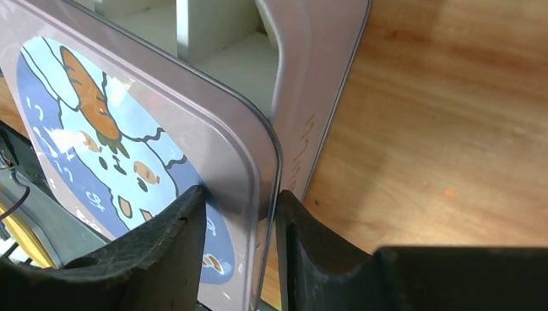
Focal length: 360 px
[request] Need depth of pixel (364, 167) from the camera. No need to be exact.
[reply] 18cm
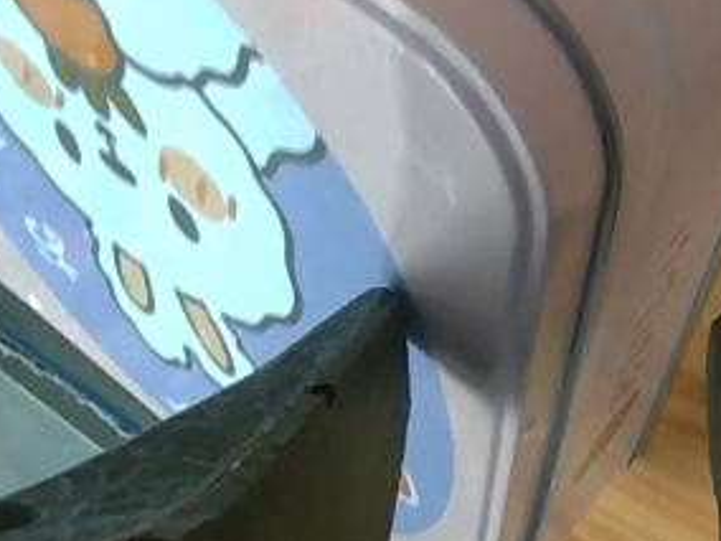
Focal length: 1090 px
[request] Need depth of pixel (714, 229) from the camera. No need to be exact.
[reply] 17cm
